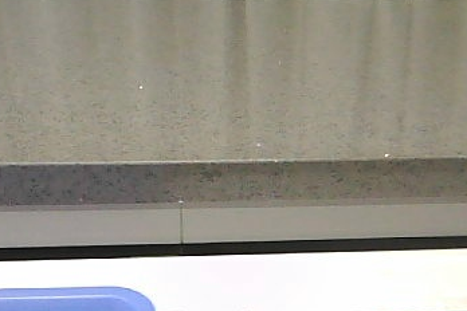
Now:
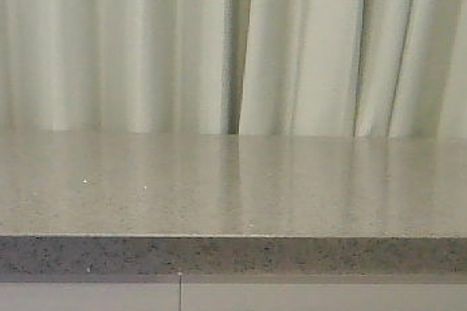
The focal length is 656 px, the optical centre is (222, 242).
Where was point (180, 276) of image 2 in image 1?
[181, 204]
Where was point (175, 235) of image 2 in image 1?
[173, 161]
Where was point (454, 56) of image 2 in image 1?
out of view
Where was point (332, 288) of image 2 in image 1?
[345, 213]
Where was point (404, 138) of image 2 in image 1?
[430, 3]
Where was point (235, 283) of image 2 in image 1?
[240, 209]
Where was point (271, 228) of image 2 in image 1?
[280, 147]
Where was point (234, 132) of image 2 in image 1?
out of view
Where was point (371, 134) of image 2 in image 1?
out of view
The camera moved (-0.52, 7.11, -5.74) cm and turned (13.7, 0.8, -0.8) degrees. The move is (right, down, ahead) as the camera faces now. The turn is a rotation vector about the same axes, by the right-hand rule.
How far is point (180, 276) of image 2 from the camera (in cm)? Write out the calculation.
Same point in image 1: (181, 204)
Lens distortion: small
With the camera's turn undone = (181, 204) rotated by (-13.7, -0.8, 0.8) degrees = (171, 362)
Parallax in y = 362 - 276 = 86 px
Pixels from centre = 362 - 242 = 120 px
Depth = (focal length * move down - pixels from centre * move ahead) / parallax = (656 * 7.11 - 120 * (-5.74)) / 86 = (4664.16 - (-688.8)) / 86 = 5352.96 / 86 = 62.2 cm
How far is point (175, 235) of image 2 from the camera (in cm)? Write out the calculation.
Same point in image 1: (173, 161)
Lens distortion: small
With the camera's turn undone = (173, 161) rotated by (-13.7, -0.8, 0.8) degrees = (164, 318)
Parallax in y = 318 - 235 = 83 px
Pixels from centre = 318 - 242 = 76 px
Depth = (focal length * move down - pixels from centre * move ahead) / parallax = (656 * 7.11 - 76 * (-5.74)) / 83 = (4664.16 - (-436.24)) / 83 = 5100.4 / 83 = 61.5 cm
